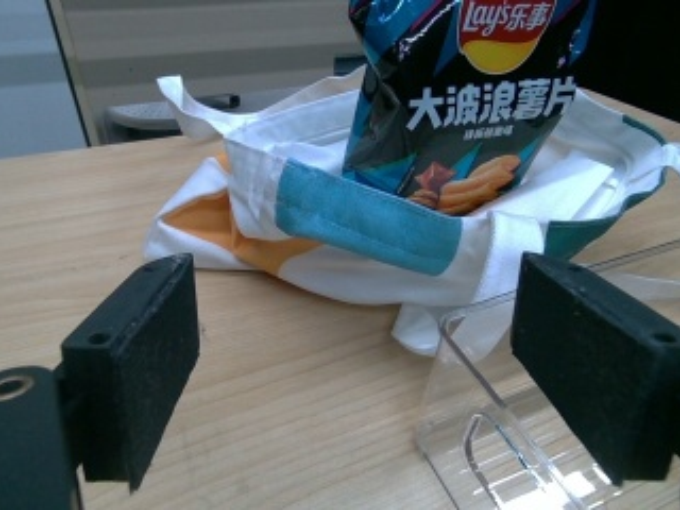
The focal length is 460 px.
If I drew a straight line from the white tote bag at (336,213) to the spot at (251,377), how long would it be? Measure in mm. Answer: The white tote bag at (336,213) and the spot at (251,377) sit about 103 mm from each other.
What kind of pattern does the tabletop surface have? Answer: Light wood grain
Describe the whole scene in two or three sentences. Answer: A white fabric bag with teal and orange patches lies open on a light wooden table, with a dark packet of Lay's chips standing in it. A clear plastic stand or holder sits at the lower right. Two black gripper fingers reach in from the left and right sides.
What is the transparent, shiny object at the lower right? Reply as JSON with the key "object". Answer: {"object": "clear plastic stand or holder"}
